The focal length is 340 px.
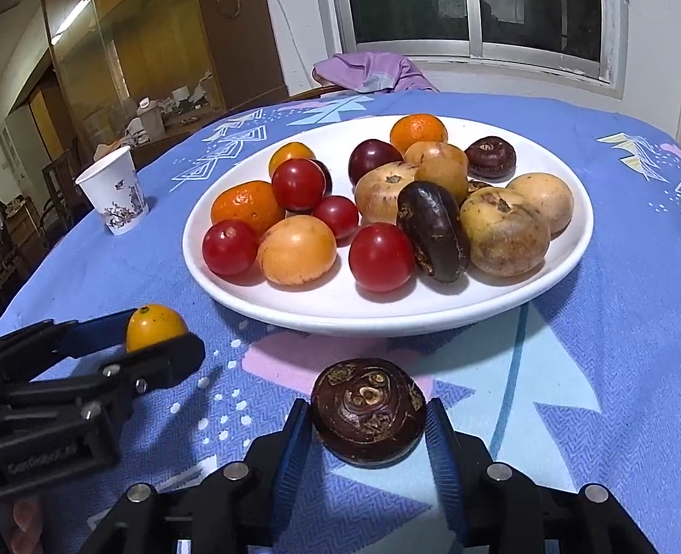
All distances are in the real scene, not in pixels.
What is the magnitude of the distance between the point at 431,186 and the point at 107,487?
21.5cm

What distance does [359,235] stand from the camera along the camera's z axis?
6.00 inches

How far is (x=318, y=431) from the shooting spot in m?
0.112

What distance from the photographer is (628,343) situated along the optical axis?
4.72 inches

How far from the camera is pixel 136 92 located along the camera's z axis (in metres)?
1.421

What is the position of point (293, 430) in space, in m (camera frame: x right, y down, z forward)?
(-0.015, 0.046, 0.095)

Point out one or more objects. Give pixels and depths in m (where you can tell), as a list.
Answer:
- white plate [367, 311]
- dark brown water chestnut [367, 412]
- small orange fruit [155, 327]: 0.143 m
- paper cup [113, 191]: 0.290 m

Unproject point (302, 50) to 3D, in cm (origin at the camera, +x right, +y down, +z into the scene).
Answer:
(-18.3, -98.2, 120.9)

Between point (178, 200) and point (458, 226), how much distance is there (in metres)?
0.313

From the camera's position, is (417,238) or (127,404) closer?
(127,404)

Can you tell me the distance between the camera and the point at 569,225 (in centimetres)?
15.4

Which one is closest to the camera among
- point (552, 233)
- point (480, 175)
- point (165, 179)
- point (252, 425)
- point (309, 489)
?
point (309, 489)

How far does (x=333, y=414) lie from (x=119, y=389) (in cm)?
7.8

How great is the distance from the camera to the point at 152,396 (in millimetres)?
153

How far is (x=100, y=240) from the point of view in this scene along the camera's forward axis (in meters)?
0.325

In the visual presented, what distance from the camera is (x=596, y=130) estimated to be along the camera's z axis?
0.325 metres

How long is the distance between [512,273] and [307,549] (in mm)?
143

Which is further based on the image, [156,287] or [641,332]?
[156,287]
